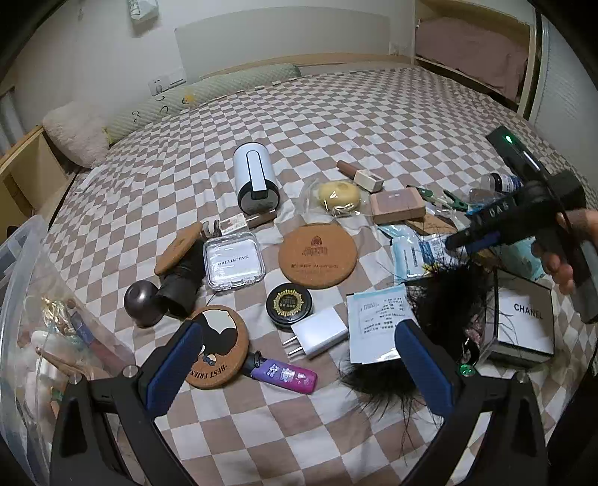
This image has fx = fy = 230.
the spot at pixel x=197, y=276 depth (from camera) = 27 centimetres.
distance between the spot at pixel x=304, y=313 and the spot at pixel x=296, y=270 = 6 centimetres.
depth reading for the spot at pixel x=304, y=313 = 22 centimetres.
